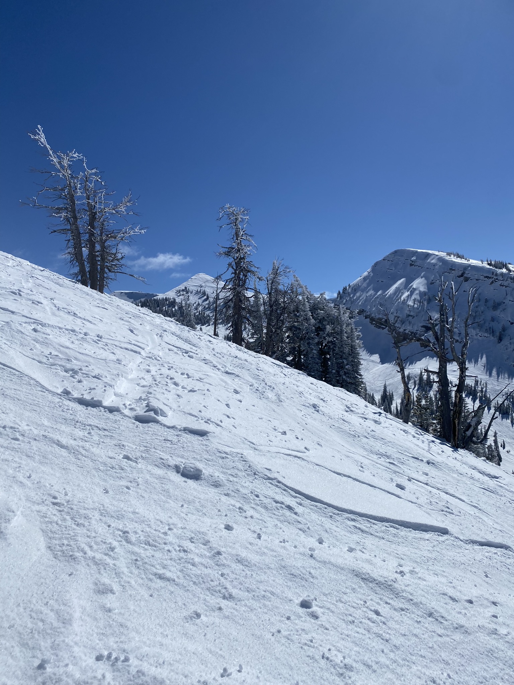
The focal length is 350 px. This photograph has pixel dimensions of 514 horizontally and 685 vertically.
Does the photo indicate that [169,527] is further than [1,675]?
Yes

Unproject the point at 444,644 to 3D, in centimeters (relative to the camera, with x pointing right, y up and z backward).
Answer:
(157, -252, -289)

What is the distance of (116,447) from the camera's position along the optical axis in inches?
173

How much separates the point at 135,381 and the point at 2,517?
3717mm

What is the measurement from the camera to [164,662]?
7.23 feet

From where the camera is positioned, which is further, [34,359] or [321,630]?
[34,359]

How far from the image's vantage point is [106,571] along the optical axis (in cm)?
273

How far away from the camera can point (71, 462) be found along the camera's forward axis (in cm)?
389

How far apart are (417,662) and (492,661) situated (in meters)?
0.74

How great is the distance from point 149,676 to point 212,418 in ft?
12.7

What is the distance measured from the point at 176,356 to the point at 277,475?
17.2ft

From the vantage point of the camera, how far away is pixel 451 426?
12.6 m

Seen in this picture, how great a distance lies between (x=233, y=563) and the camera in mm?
3133

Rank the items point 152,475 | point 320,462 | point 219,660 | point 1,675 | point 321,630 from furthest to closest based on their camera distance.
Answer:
point 320,462 → point 152,475 → point 321,630 → point 219,660 → point 1,675

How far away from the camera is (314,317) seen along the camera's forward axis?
30516mm

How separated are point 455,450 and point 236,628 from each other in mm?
9681

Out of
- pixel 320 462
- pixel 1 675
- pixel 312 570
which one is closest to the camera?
pixel 1 675

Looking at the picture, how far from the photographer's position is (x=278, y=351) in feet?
89.9

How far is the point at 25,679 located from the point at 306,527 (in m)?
2.73

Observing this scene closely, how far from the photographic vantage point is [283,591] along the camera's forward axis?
2998mm

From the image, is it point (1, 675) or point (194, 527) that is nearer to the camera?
point (1, 675)

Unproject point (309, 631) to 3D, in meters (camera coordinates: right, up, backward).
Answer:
(0.41, -2.26, -2.69)

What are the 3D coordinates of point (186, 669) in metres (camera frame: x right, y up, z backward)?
(-0.45, -2.07, -2.19)
